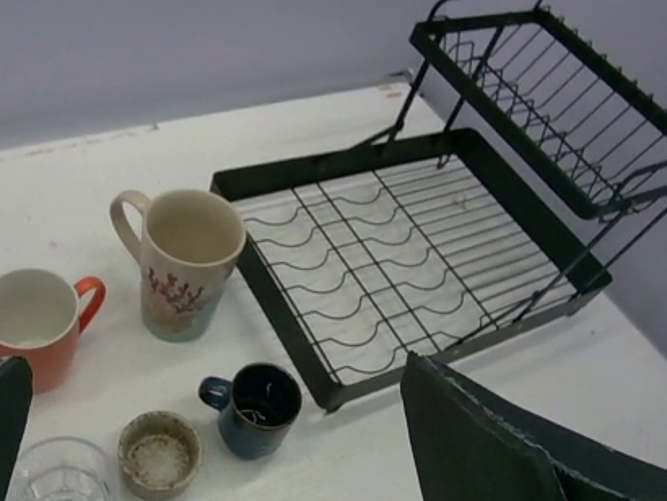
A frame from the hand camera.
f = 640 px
1. If I put my fingers on the right side of the dark cup at x=259, y=404, from the camera's view, are they between the dark cup at x=259, y=404 and the orange-red cup at x=34, y=319?
no
2. To crop the orange-red cup at x=34, y=319 out of this picture while leaving the dark cup at x=259, y=404 in, which edge, left or right, should the crop come from?
left
